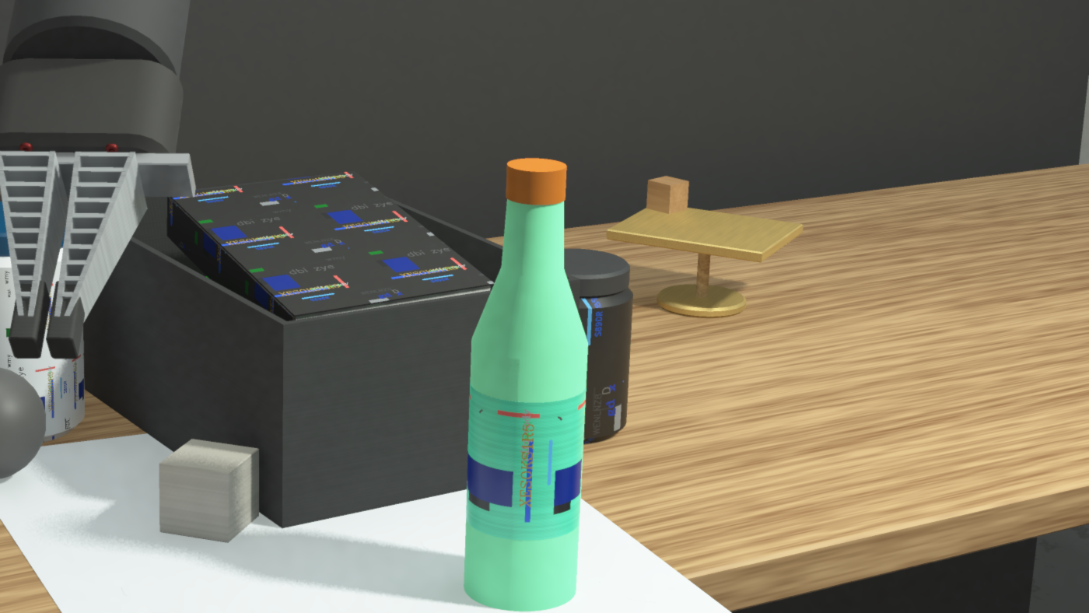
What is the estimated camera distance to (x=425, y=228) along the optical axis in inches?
54.72

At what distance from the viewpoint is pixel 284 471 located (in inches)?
48.60

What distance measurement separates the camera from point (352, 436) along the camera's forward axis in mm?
1255

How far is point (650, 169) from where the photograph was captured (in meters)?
2.03

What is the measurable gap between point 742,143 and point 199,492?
0.98 m

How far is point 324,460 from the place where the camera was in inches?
49.13

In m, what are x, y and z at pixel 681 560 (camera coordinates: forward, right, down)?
(1.224, 0.076, 0.141)

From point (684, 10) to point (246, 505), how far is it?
90.4 centimetres

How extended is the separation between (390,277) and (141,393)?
0.19 metres

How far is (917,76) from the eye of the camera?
218.1 centimetres

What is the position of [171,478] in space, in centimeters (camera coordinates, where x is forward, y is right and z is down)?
(121.9, -20.6, 9.5)

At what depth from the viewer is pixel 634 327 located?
64.56 inches

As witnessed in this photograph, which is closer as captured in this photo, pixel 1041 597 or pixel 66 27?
pixel 66 27

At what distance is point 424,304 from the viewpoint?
4.133 ft

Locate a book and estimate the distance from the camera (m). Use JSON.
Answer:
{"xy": [316, 246], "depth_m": 1.349}

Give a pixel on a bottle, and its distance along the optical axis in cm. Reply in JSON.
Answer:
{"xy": [526, 409], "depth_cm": 111.7}

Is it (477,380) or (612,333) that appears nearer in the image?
(477,380)

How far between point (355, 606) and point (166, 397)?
10.35 inches
